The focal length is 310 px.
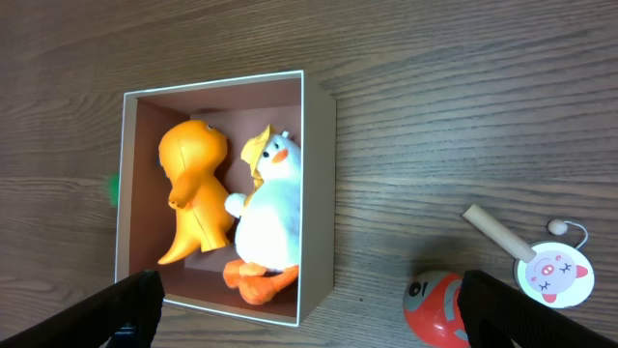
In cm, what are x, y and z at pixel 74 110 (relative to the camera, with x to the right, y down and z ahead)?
(-35.2, -9.4, 47.2)

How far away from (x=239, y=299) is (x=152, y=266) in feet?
0.396

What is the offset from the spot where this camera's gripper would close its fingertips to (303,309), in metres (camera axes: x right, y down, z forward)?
(-0.002, 0.067, 0.138)

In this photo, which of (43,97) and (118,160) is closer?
(118,160)

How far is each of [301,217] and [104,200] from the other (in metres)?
0.345

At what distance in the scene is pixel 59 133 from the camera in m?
0.482

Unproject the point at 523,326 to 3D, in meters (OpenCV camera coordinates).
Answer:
(0.046, 0.032, 0.066)

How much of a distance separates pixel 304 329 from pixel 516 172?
0.808 feet

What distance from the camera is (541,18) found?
0.259m

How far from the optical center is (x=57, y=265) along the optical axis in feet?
1.529

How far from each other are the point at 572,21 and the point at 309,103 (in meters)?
0.223

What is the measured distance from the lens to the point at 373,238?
11.80 inches

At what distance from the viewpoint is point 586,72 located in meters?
0.246

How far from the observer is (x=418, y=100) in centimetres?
29.1

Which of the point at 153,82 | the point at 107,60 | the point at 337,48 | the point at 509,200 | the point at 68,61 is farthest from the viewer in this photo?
the point at 68,61

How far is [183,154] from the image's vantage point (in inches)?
12.32

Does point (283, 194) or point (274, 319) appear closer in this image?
point (274, 319)

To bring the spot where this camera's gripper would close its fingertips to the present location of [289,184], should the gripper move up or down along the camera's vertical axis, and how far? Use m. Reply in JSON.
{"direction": "up", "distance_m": 0.025}

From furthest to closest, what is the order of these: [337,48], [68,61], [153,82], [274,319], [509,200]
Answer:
[68,61], [153,82], [337,48], [509,200], [274,319]

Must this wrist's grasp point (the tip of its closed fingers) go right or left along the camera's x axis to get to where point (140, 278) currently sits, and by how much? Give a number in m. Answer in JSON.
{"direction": "left", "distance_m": 0.046}

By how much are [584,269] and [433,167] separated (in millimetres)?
131

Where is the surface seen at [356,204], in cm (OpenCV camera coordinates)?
(4.9, 3.1, 30.7)

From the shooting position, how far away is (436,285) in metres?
0.233

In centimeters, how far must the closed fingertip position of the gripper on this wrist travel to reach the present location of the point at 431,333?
17.8

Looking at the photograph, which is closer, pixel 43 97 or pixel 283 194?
pixel 283 194

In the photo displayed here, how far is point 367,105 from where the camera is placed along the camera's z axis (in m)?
0.309

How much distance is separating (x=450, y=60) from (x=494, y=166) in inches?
4.05
